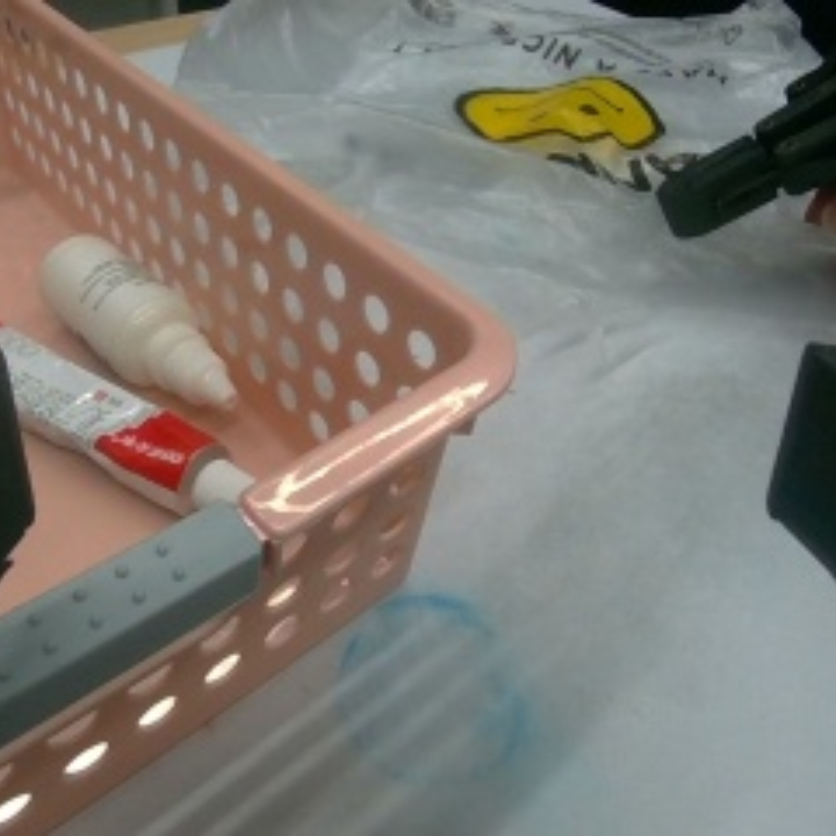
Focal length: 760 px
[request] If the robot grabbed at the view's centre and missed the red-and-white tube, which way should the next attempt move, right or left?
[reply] Left
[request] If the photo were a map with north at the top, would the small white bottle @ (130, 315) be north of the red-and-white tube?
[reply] Yes
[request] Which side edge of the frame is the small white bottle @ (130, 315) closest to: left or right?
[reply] Left
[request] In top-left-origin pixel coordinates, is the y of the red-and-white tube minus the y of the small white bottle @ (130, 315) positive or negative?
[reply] Positive
